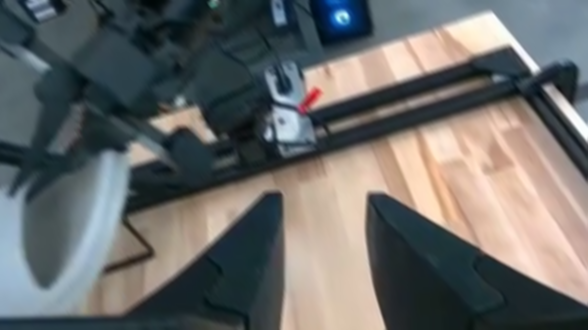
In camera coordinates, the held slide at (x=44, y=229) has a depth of 0.343m.
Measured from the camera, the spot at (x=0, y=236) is 0.330m away.
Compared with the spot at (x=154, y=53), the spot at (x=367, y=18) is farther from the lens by 1.701m.
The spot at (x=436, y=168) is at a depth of 0.600m.
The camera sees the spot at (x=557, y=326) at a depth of 0.043m.
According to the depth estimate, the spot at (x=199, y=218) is 0.659m from the camera.
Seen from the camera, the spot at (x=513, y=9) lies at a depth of 1.952m.
